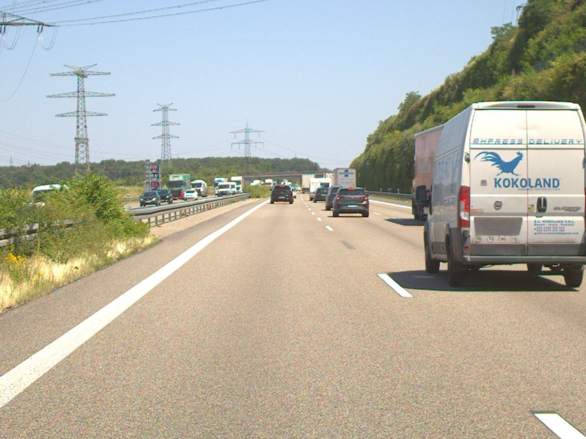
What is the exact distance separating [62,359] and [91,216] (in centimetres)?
2356

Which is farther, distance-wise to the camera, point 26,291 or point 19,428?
point 26,291

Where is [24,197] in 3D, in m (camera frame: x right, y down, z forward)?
(-4.82, -0.40, 29.45)

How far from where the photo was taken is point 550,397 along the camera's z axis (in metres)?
11.8

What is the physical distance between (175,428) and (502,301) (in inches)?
458

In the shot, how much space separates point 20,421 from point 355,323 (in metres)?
8.01

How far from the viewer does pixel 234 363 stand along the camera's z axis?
1389 cm

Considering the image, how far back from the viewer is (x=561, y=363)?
553 inches

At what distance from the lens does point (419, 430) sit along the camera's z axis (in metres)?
10.2

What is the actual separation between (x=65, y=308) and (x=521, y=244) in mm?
6578

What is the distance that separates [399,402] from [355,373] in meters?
1.79

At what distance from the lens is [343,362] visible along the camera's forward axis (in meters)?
14.0

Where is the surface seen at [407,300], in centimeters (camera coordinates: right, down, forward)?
(150, 106, 2155)

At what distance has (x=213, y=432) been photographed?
1004 centimetres

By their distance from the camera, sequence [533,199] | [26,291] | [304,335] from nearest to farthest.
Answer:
[304,335], [26,291], [533,199]

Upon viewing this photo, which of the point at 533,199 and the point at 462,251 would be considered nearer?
the point at 533,199

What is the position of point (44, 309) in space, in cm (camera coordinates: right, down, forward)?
(-296, 106, 1955)

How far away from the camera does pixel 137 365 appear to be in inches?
541

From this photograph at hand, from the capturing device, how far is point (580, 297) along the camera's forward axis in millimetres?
22390

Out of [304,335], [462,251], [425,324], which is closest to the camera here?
[304,335]

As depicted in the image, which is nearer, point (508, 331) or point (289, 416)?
point (289, 416)

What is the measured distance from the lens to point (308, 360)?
14.2 meters

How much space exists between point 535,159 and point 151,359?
9.71 m
